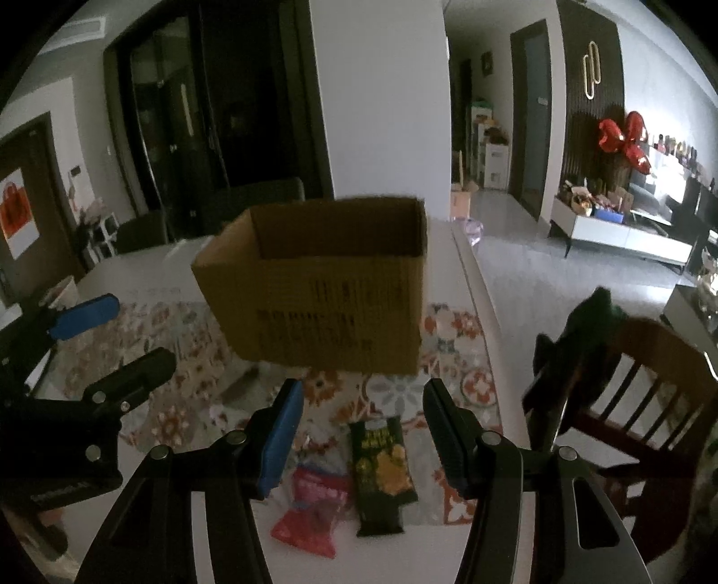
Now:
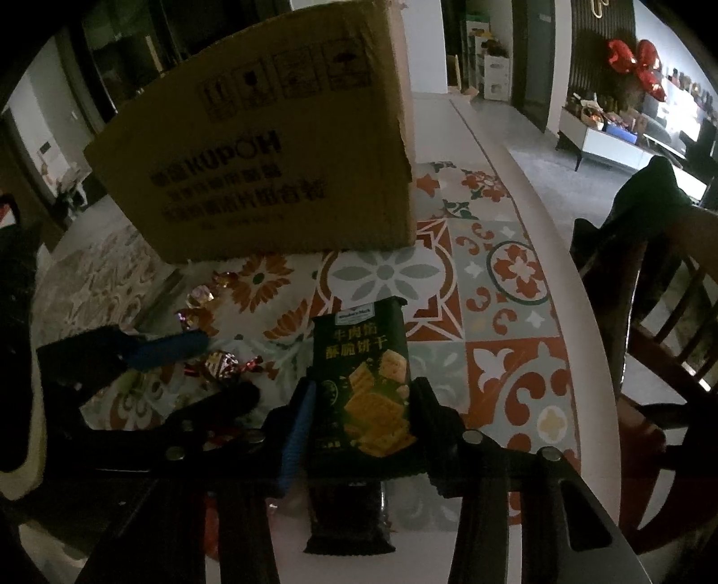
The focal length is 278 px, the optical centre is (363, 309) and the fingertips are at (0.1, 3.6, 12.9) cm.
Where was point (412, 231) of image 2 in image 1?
[418, 366]
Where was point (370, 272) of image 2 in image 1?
[391, 387]
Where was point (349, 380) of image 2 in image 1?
[376, 458]
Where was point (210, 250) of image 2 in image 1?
[283, 358]
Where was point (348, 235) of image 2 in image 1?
[380, 367]
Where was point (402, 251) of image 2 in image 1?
[411, 375]
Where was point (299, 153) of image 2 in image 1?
[363, 328]
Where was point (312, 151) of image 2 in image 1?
[370, 328]
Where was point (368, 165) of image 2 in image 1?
[398, 339]
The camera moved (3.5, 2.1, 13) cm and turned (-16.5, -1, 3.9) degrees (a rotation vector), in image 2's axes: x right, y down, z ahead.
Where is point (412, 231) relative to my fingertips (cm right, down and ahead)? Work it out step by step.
In image 1: (418, 366)
Lens distortion: too large to triangulate
Estimated depth ~ 16.6 cm
Right of the camera ~ 3.0 cm
Down from the camera ~ -4.8 cm
From the fingertips = (right, down, depth) - fingertips = (3.0, -4.8, 16.6) - (0.1, 3.6, 12.9) = (2.9, -8.4, 3.7) cm
Between the fingers? no
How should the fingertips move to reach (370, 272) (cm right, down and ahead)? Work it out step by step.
In image 1: (391, 387)
Lens distortion: too large to triangulate
Estimated depth ~ 17.7 cm
Right of the camera = (x - centre x) * depth / focal length = (370 - 363) * 17.7 / 278 = 0.4 cm
Down from the camera = (y - centre y) * depth / focal length = (272 - 309) * 17.7 / 278 = -2.4 cm
From the fingertips = (right, down, depth) - fingertips = (0.4, -2.4, 17.7) - (0.1, 3.6, 12.9) = (0.3, -6.0, 4.8) cm
Between the fingers? no
